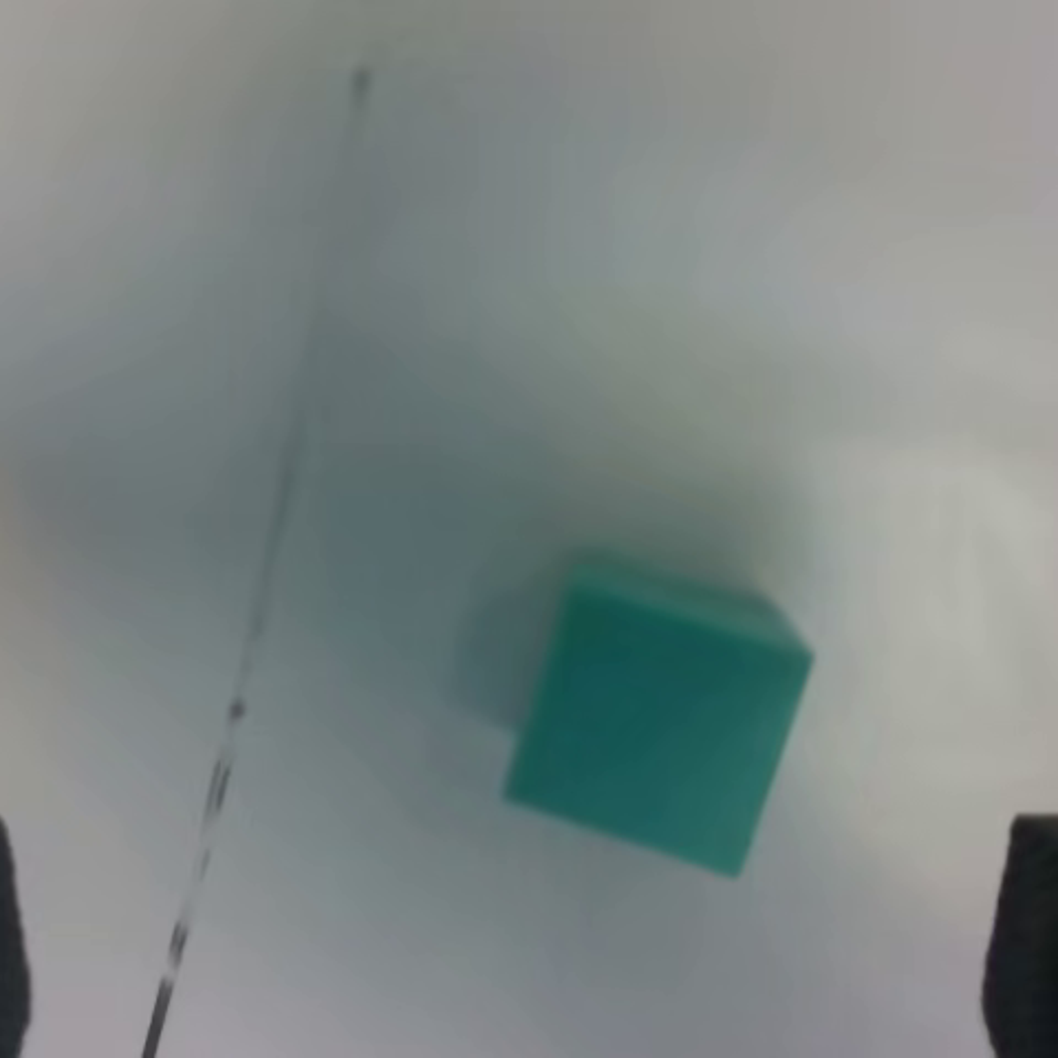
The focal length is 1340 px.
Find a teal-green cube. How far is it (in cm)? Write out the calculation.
Location: (655, 732)
Opposite edges: (545, 670), (781, 749)
Size in the image = sqrt((781 - 545)^2 + (749 - 670)^2) = 249 px
Real size: about 4.2 cm
Distance = focal length * real size / size in the image = 1340 * 4.2 / 249 = 22.6 cm
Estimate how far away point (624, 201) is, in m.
0.250
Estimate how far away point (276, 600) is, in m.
0.271
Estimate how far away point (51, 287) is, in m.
0.264
